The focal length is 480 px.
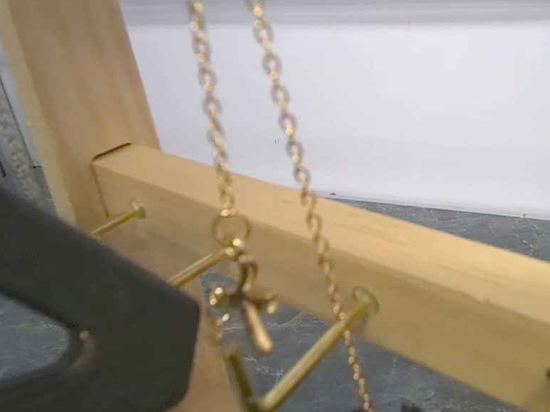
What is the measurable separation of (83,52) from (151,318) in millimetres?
87

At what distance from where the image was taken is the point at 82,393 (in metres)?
0.072

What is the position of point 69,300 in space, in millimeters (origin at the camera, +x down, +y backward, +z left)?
(11, -71, 25)

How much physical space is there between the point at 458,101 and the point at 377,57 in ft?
0.287

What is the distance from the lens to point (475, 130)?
43.1 centimetres

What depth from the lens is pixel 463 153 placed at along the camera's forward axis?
0.445 meters

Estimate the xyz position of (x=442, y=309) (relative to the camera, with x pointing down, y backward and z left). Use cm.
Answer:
(1.6, -7.6, -2.8)

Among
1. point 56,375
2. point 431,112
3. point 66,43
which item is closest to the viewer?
point 56,375

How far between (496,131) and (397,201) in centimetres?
12.7

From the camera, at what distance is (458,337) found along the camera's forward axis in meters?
0.076

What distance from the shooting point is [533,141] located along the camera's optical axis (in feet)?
1.339

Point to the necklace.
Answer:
[276,83]

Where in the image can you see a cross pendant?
(252, 307)

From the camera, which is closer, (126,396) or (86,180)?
(126,396)

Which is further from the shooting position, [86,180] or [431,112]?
[431,112]

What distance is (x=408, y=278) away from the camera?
79 millimetres

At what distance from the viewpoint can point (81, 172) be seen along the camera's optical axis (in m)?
0.144

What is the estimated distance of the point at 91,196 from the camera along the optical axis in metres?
0.138

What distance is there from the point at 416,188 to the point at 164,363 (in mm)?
438
